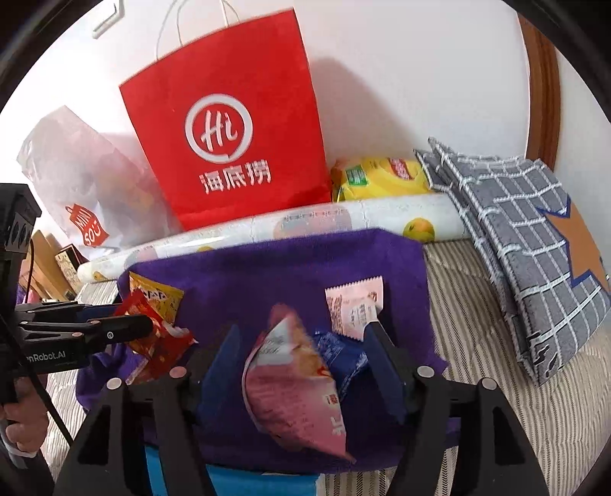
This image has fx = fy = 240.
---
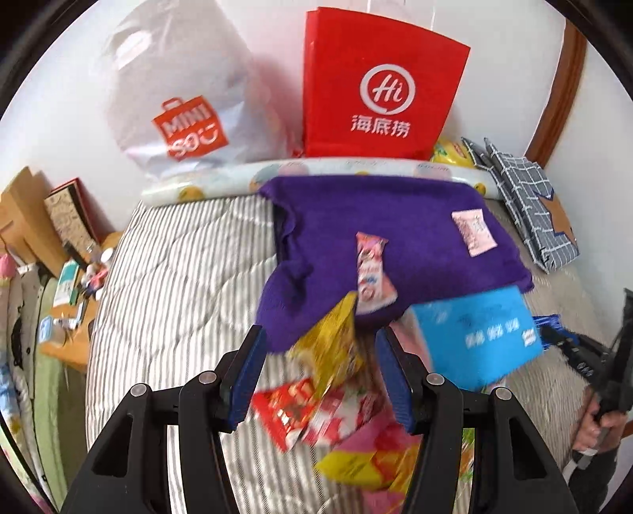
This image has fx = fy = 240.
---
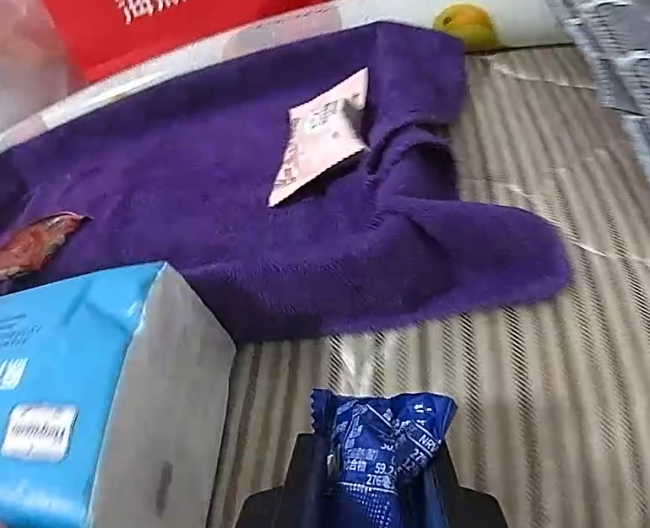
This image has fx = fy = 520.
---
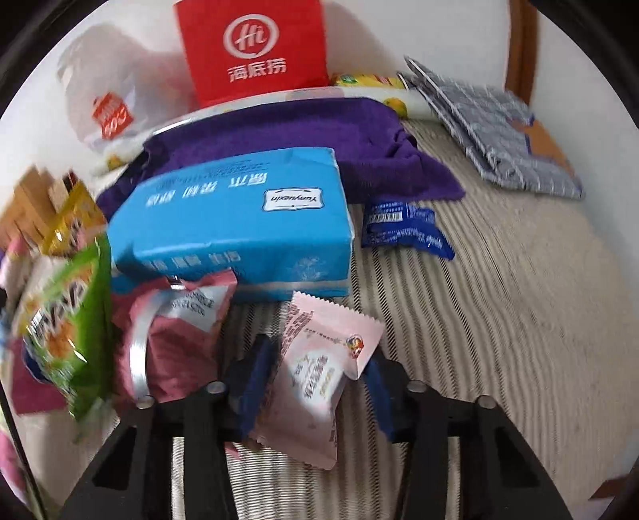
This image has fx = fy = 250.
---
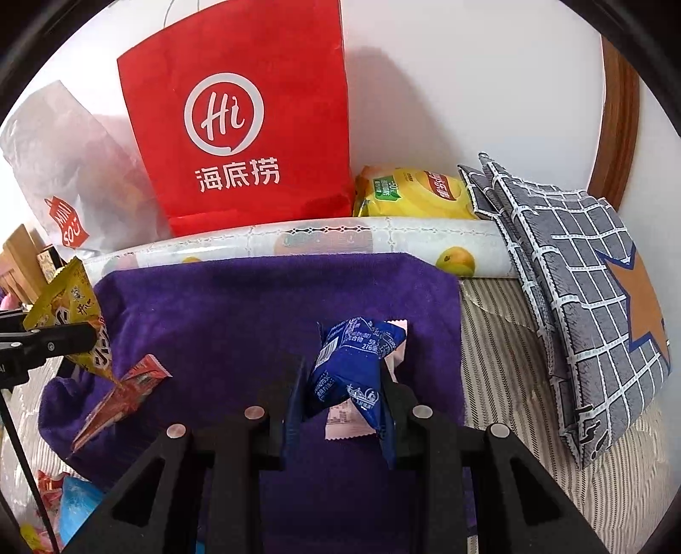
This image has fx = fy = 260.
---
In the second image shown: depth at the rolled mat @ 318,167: 12.4 in
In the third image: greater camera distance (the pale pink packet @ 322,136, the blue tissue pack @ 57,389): the pale pink packet
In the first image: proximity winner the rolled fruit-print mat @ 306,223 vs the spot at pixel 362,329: the spot at pixel 362,329
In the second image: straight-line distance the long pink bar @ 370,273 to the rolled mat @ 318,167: 6.9 in
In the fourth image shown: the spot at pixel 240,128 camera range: 11.7 in
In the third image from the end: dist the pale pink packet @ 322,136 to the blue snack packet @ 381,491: 7.1 in
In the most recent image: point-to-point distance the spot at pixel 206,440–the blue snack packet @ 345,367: 2.1 in
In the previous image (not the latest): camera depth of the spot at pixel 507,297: 5.3 in
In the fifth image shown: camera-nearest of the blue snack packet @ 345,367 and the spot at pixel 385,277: the blue snack packet @ 345,367
